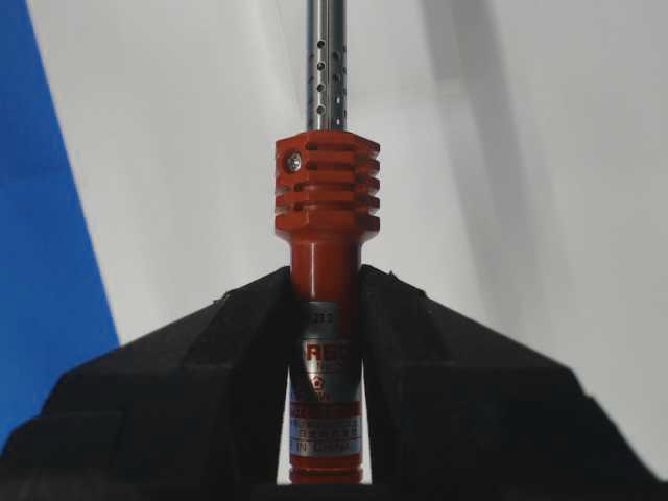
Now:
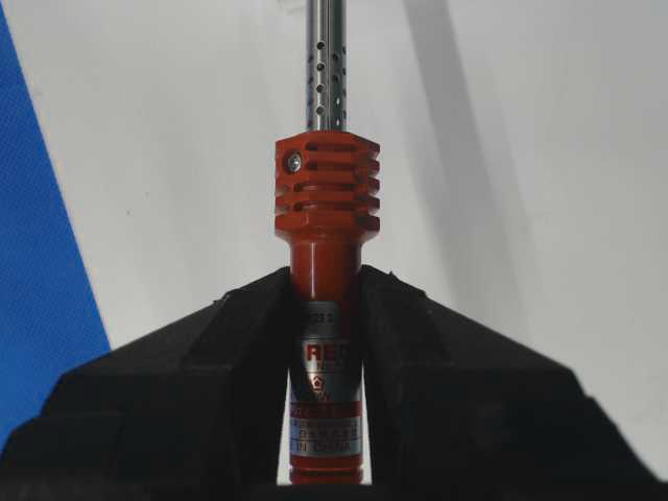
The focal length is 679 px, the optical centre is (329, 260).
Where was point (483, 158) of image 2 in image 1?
[482, 245]
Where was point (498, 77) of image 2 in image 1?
[496, 175]
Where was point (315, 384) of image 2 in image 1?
moved
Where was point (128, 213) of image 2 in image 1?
[159, 286]
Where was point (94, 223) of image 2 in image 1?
[127, 295]
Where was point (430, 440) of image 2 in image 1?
on the gripper
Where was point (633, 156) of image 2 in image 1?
[616, 247]
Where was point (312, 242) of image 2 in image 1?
moved
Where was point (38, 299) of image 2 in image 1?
[71, 361]
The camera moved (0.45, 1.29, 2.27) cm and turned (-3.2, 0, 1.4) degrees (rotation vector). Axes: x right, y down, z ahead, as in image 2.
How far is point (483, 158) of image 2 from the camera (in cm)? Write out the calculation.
Match in image 1: (482, 245)
Lens distortion: small
Without the rotation = (482, 245) rotated by (3.2, 0, -1.4) degrees = (482, 203)
Parallax in y = 203 - 158 = 45 px
Pixels from centre = 203 - 260 = -57 px
Depth = (focal length * move down - pixels from centre * move ahead) / parallax = (679 * 1.29 - (-57) * 2.27) / 45 = (875.91 - (-129.39)) / 45 = 1005.3 / 45 = 22.3 cm
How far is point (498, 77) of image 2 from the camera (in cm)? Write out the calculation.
Match in image 1: (496, 175)
Lens distortion: small
Without the rotation = (496, 175) rotated by (3.2, 0, -1.4) degrees = (495, 132)
Parallax in y = 132 - 77 = 55 px
Pixels from centre = 132 - 260 = -128 px
Depth = (focal length * move down - pixels from centre * move ahead) / parallax = (679 * 1.29 - (-128) * 2.27) / 55 = (875.91 - (-290.56)) / 55 = 1166.47 / 55 = 21.2 cm
